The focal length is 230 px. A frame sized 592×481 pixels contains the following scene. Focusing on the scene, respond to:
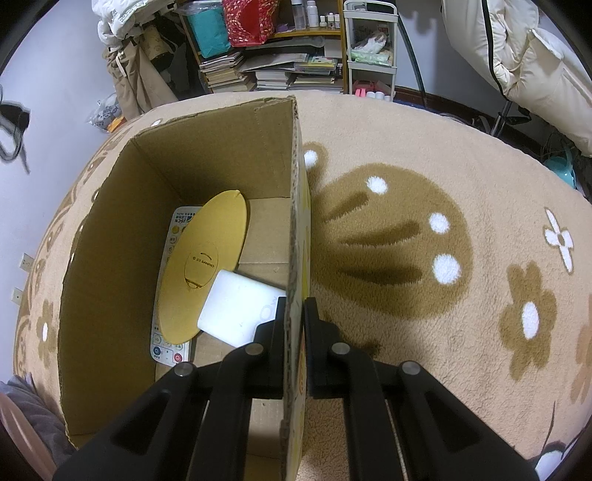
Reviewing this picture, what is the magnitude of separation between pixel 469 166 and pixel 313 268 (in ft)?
0.78

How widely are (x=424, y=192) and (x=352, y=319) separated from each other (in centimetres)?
14.7

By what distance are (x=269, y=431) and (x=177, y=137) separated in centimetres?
24.1

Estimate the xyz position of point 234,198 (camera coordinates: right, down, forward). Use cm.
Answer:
(-5.6, -4.4, 20.5)

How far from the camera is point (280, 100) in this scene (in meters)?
0.12

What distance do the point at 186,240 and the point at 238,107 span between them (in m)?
0.12

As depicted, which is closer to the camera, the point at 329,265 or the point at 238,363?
the point at 238,363

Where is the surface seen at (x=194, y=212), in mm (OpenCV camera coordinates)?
(-95, -32, 201)

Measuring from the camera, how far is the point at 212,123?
0.14 m

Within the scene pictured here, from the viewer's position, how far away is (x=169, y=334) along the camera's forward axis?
158 mm

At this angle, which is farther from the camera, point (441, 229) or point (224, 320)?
point (441, 229)

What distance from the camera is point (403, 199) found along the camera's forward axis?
20.3 cm

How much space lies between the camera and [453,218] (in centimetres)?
18.5

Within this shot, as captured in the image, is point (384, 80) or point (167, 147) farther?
point (384, 80)

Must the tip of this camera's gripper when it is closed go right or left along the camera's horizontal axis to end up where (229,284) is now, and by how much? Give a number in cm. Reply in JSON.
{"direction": "left", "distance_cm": 4.9}

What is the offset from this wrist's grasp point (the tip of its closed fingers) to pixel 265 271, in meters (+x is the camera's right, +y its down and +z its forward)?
(-0.025, -0.016, 0.060)

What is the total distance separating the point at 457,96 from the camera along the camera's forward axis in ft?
2.58

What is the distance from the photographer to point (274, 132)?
147 mm

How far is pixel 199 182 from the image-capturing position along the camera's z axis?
0.649 feet

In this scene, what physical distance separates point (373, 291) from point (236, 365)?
132 mm

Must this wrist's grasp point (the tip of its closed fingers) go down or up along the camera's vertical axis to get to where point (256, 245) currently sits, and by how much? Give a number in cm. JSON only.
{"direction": "up", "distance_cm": 3.7}

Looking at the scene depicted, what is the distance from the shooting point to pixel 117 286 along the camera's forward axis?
137 mm

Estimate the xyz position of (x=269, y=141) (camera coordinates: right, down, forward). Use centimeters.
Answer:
(-1.8, -7.7, 15.5)

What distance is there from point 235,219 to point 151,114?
0.47m

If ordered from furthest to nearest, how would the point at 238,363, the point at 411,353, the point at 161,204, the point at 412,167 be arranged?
1. the point at 412,167
2. the point at 161,204
3. the point at 411,353
4. the point at 238,363

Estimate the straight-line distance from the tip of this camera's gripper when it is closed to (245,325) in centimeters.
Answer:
4.4

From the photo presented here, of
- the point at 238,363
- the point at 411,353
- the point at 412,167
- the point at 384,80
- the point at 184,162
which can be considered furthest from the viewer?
the point at 384,80
